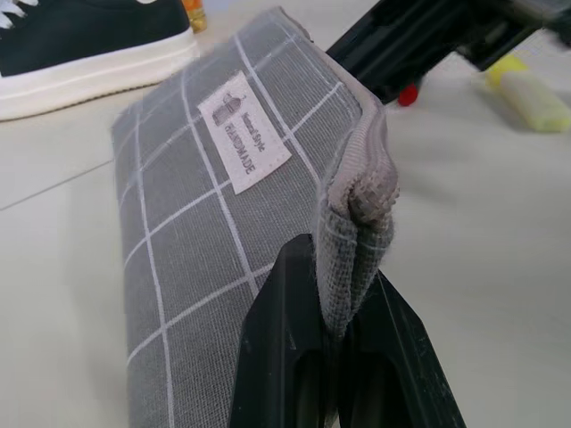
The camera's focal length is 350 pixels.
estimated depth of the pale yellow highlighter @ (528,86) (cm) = 27.3
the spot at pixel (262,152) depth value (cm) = 13.2
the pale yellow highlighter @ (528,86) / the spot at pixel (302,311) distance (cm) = 30.6
